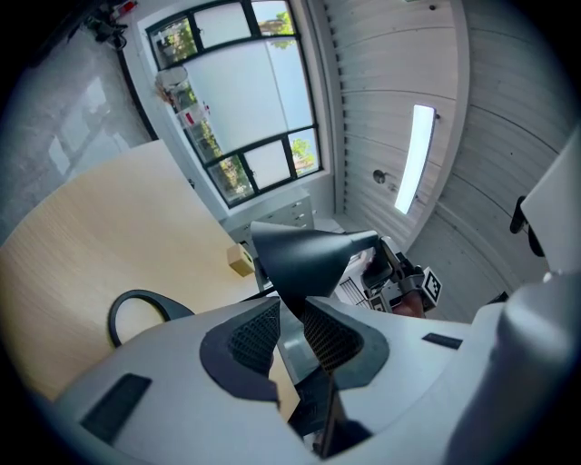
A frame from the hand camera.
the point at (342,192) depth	118 inches
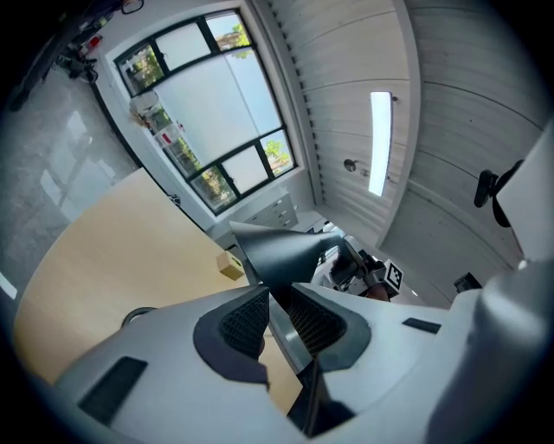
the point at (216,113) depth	65 inches
